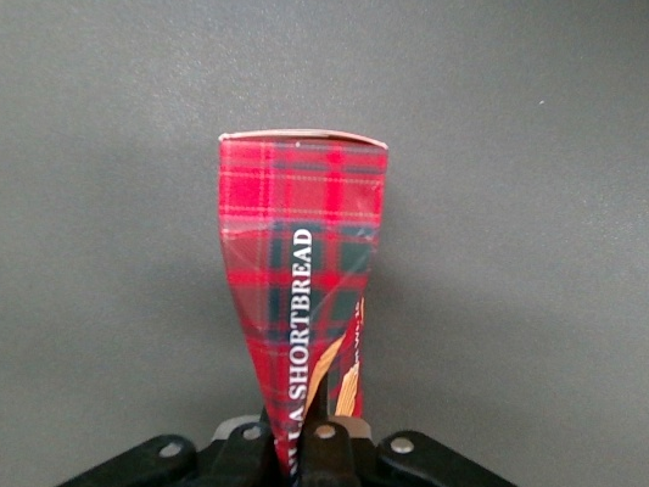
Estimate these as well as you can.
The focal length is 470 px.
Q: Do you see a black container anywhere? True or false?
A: false
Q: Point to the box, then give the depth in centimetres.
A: 302,268, 11.3 cm
